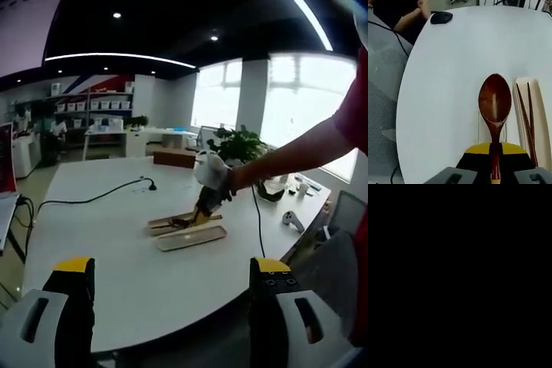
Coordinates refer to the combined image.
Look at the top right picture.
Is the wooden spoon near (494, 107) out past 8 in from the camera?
no
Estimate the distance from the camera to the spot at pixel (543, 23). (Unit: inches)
about 10.6 in
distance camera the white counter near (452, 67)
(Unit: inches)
about 9.9 in
